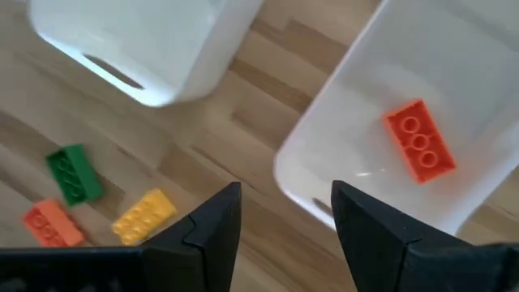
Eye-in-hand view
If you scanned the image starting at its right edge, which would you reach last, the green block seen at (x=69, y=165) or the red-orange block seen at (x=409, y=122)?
the green block
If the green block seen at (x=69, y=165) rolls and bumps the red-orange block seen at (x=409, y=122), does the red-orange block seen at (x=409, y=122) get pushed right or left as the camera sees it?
right
